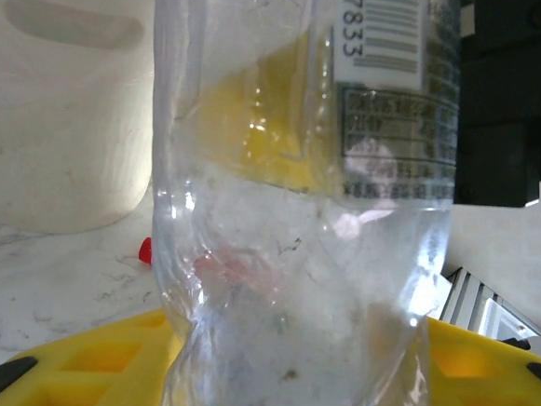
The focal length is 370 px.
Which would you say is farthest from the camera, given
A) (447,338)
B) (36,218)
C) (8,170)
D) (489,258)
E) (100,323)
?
(489,258)

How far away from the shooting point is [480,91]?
100 millimetres

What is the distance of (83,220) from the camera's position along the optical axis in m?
0.426

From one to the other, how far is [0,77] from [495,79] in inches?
12.11

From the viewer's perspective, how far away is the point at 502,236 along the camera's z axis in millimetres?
623

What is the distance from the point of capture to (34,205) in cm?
38.5

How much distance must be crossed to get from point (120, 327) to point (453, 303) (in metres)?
0.647

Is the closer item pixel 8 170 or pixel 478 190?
pixel 478 190

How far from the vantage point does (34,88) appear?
0.901 feet

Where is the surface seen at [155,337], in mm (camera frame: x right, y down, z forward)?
(-24, 28, 75)

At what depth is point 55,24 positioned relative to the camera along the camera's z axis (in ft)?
0.827

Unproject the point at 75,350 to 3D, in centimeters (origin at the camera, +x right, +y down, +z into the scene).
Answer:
(-3.7, 2.8, 6.8)

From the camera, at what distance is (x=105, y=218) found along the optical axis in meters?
0.448

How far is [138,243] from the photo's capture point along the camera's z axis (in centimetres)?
45.9

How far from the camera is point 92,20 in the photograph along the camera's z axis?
0.260m

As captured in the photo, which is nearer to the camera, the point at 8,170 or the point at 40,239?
the point at 8,170

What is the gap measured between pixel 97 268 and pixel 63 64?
23.4cm

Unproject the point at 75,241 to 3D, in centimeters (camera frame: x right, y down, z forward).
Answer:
(-23.0, 4.6, 43.1)

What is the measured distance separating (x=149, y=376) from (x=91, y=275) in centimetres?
39.1

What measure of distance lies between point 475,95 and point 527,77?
13 millimetres

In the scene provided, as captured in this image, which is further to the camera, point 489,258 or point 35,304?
point 489,258

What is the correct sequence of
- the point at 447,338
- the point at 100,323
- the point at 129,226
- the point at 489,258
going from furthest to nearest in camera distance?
the point at 489,258
the point at 129,226
the point at 100,323
the point at 447,338

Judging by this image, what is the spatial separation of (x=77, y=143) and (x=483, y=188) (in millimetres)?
338
